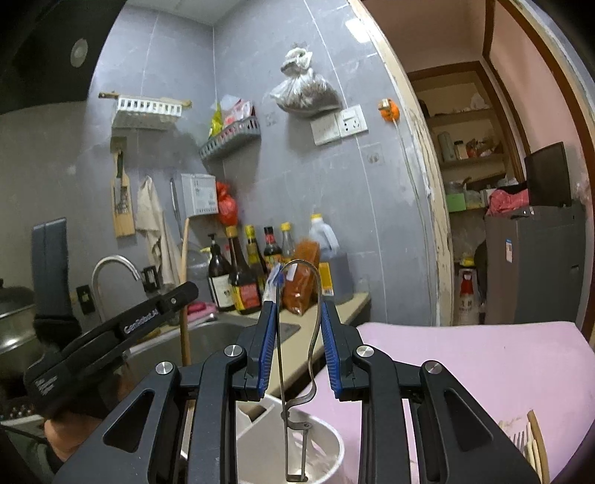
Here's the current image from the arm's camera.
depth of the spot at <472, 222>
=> About 1377 millimetres.
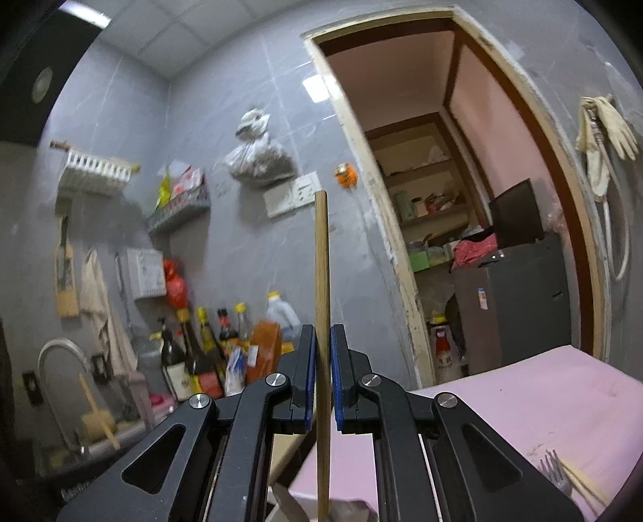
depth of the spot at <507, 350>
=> About 790 millimetres.
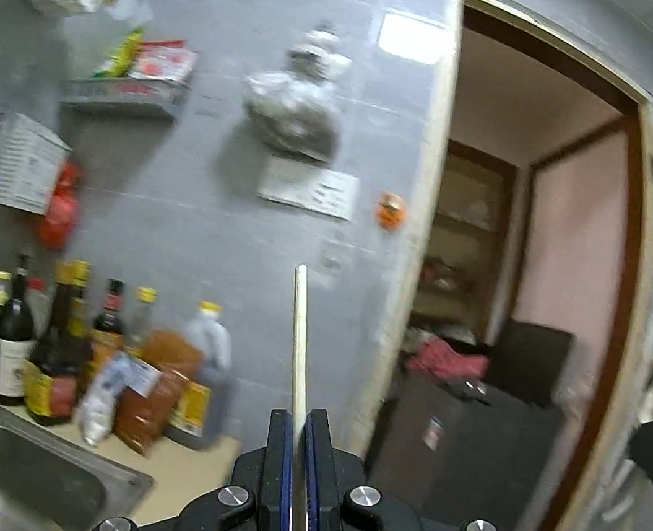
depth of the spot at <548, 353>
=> About 1225 millimetres.
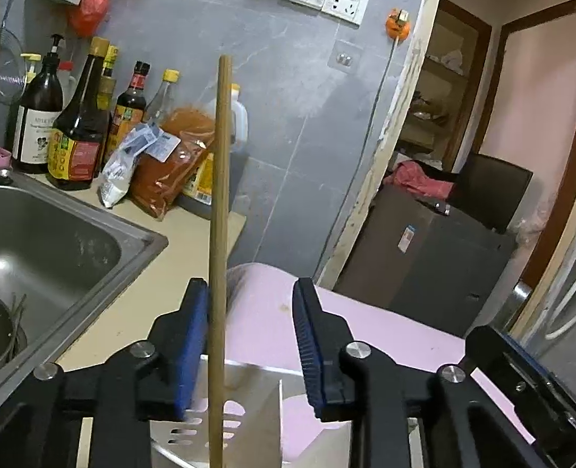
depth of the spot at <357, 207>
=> About 695 millimetres.
